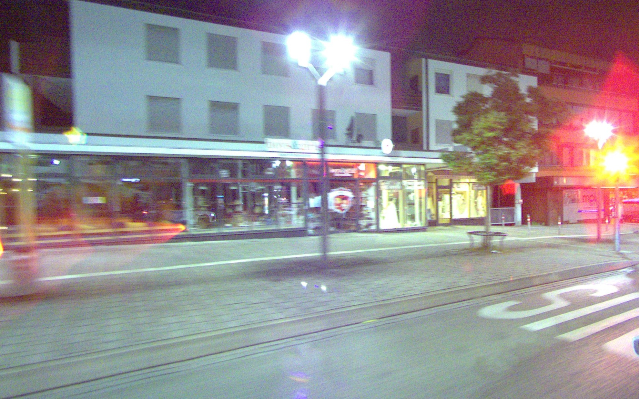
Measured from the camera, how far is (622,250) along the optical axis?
1126 cm

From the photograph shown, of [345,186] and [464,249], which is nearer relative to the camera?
[464,249]

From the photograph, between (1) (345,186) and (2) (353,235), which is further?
(1) (345,186)

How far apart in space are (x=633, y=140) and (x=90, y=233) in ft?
146

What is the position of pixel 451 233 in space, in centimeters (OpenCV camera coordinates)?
(566, 141, 1450)

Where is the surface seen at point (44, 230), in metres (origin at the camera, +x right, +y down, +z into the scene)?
(-8.42, 0.90, 10.38)

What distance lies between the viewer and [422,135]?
20.0 meters

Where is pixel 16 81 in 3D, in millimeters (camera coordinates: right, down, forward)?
(-4747, -1775, 5347)

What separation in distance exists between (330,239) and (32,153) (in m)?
9.52

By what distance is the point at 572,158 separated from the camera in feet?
90.2

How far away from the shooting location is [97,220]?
11.0m

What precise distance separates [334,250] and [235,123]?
8976mm

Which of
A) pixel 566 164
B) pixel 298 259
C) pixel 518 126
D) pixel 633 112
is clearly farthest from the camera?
pixel 633 112

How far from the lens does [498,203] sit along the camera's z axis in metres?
26.4

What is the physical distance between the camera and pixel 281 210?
1428 cm

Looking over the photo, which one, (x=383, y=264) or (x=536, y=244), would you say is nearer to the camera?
(x=383, y=264)

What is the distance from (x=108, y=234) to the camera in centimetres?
1100

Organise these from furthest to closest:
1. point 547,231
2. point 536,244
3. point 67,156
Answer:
point 547,231 → point 536,244 → point 67,156

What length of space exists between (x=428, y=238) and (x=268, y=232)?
20.2 ft

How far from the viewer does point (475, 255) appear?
9.19 m

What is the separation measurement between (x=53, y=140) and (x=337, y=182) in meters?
11.4

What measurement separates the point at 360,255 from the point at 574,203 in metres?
26.6

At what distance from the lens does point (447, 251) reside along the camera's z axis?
10054 millimetres
